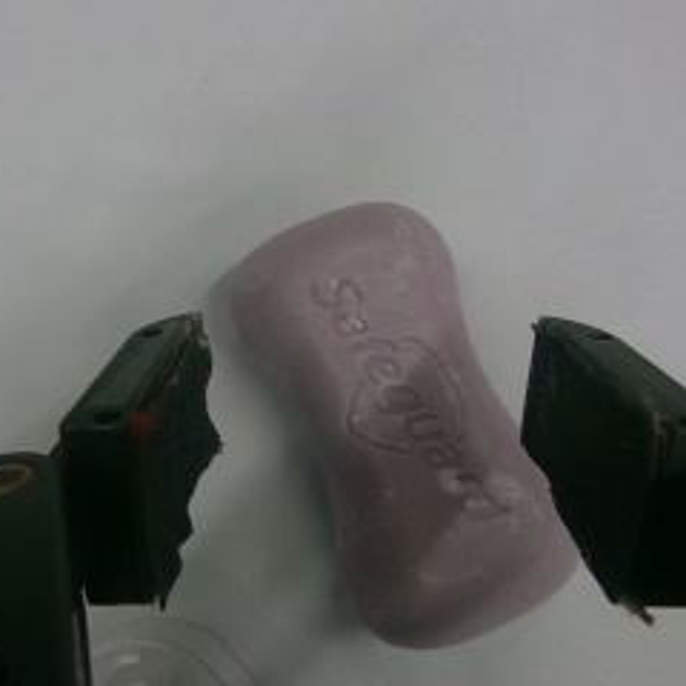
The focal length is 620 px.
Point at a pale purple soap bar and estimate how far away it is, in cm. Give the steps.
Location: (455, 550)
Edge pixels: (314, 222), (486, 627)
Apparent span = √((486 - 314)² + (627 - 222)²) = 440 px
True span ≈ 8.8 cm
Distance from the camera = focal length × true span / apparent span = 620 × 8.8 / 440 = 12.4 cm
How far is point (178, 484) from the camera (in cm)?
8.6
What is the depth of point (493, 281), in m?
0.158
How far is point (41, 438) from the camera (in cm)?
15.2
